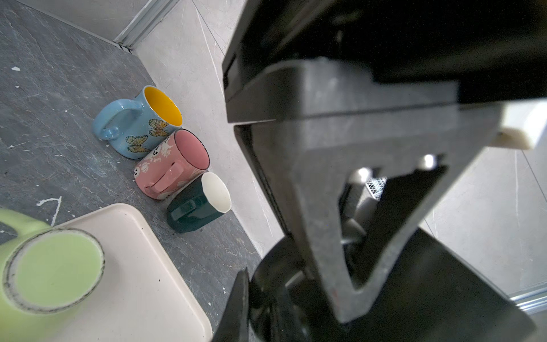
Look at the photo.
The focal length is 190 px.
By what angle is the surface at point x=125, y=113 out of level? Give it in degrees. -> 87
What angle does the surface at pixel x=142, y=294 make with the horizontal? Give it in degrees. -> 3
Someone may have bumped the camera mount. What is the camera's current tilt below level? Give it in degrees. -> 12
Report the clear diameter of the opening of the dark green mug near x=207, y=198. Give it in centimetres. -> 7.8
